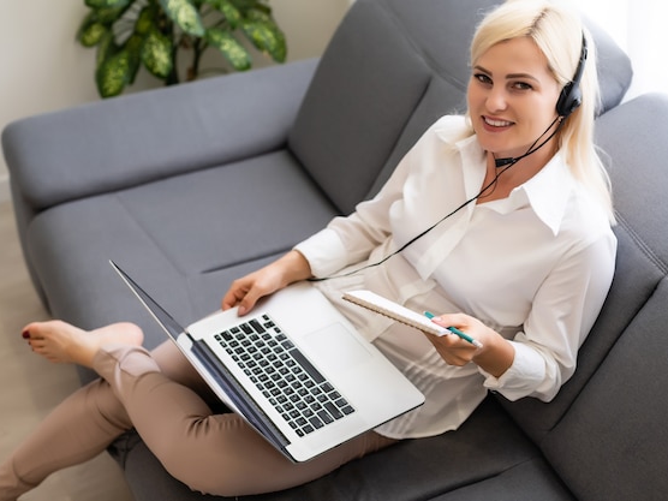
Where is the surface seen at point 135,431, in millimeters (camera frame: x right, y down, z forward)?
(-369, 337, 1846)

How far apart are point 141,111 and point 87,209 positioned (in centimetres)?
31

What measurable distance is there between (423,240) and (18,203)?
121 cm

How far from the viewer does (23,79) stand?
3.08 m

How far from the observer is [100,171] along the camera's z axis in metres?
2.39

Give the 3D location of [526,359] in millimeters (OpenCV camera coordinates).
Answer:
(299, 169, 1532)

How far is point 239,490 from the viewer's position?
5.32 ft

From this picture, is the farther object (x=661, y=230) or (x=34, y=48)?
(x=34, y=48)

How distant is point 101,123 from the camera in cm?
245

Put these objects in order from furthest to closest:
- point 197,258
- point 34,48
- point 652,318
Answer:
point 34,48 → point 197,258 → point 652,318

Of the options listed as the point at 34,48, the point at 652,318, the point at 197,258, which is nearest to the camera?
the point at 652,318

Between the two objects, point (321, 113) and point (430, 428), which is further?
point (321, 113)

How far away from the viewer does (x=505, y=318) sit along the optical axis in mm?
1653

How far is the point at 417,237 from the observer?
5.77ft

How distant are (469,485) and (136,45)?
193 centimetres

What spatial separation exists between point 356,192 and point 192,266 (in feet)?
1.31

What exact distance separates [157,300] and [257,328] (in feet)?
1.18

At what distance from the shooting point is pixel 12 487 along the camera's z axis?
1.90m

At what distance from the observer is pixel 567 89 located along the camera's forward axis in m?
1.54

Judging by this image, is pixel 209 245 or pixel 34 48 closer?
pixel 209 245

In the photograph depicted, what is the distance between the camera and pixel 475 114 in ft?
5.31

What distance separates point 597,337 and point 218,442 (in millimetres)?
649

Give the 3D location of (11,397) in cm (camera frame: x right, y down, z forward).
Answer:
(-78, 36, 242)
